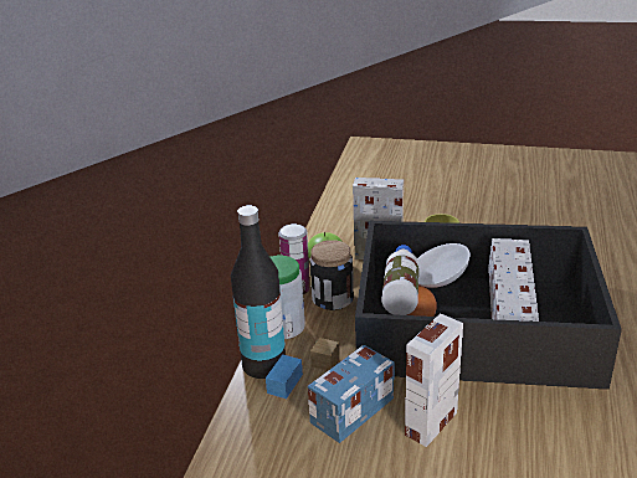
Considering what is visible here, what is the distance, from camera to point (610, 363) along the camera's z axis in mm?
1166

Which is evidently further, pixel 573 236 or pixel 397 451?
pixel 573 236

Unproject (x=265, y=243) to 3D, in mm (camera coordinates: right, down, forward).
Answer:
(-211, 20, 2954)

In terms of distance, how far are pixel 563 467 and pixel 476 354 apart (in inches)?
8.28

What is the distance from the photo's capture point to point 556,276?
1434mm

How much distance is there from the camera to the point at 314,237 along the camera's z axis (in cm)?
148.7

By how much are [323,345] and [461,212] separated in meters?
0.58

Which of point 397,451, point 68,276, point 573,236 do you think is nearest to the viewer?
point 397,451

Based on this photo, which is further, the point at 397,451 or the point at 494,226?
the point at 494,226

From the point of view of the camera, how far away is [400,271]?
4.126 ft

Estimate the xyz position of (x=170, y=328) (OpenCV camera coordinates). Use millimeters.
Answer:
(-499, 302, 2524)

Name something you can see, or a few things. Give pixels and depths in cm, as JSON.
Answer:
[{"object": "box", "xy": [350, 392], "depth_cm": 110.1}, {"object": "bowl", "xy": [442, 265], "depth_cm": 138.4}, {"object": "block", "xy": [283, 376], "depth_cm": 120.0}]

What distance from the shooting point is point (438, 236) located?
142.2cm

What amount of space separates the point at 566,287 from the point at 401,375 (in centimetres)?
40.4

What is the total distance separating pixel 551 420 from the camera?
1144 mm

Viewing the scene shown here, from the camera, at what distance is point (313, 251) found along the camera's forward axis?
1367 mm

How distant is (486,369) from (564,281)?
333 mm

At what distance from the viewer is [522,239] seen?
4.598ft
